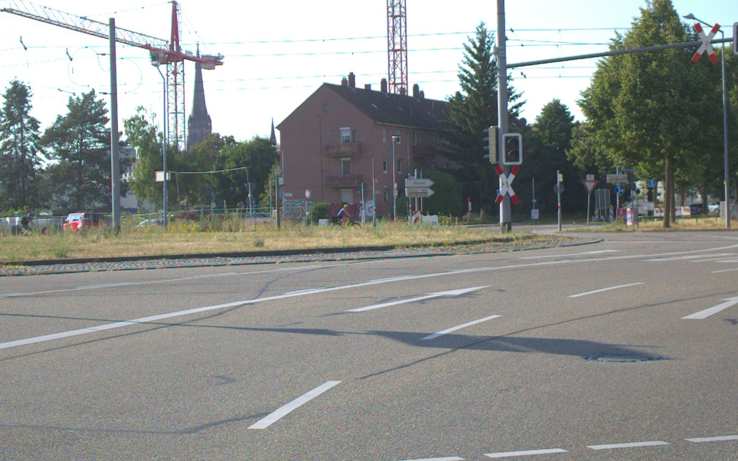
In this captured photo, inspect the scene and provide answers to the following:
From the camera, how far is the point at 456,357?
1465cm

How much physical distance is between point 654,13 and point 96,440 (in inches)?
2884

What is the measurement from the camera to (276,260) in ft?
104

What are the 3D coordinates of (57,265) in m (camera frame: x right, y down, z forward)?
(-6.21, 0.69, 30.75)

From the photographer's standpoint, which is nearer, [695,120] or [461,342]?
[461,342]

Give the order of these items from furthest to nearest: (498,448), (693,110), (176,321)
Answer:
1. (693,110)
2. (176,321)
3. (498,448)

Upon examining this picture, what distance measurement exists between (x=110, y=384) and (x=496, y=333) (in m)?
5.54

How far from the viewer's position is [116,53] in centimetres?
6077

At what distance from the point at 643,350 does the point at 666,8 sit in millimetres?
66642

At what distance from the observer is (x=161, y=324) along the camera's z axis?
18.4 m

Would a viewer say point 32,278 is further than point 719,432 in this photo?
Yes

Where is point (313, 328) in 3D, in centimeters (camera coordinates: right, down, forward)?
(-64, 113, 1781)

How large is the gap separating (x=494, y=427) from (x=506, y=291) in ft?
43.3

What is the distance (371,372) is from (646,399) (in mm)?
2823

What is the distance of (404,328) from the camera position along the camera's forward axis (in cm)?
1771

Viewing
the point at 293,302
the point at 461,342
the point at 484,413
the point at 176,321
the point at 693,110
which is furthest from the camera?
the point at 693,110

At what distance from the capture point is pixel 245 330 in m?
17.7

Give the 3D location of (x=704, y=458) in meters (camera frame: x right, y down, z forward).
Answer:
(1.97, 1.33, 9.10)

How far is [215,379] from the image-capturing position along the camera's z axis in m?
13.1

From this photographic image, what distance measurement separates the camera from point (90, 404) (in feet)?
37.4

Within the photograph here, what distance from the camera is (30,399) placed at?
38.9 ft

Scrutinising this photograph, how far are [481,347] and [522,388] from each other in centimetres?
317

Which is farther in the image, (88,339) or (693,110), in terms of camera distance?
(693,110)
